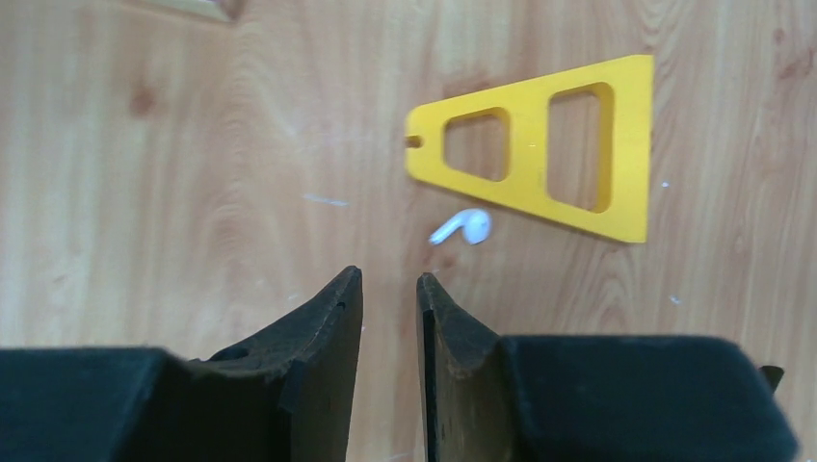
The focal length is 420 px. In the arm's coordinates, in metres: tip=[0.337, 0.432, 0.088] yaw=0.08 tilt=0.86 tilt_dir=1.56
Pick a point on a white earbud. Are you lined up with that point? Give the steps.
White earbud: at (472, 218)
Going straight down, the gripper lands at: (379, 260)
Gap right in the image ≈ 0.049 m
Gap up in the image ≈ 0.022 m
Image right, in the arm's axes = (cos(yaw), sin(yaw)) = (cos(0.08), sin(0.08)) = (0.997, 0.080)
Image up, in the arm's axes = (-sin(yaw), cos(yaw)) = (-0.080, 0.997)
Move = gap right × image right + gap up × image up = 0.049 × (0.997, 0.080) + 0.022 × (-0.080, 0.997) = (0.047, 0.026) m
Goal = tip + move = (0.337, 0.432) + (0.047, 0.026) = (0.384, 0.458) m
Distance to move = √(0.047² + 0.026²) = 0.054 m
Lined up (within 0.02 m)? 0.054 ≥ 0.02, so no
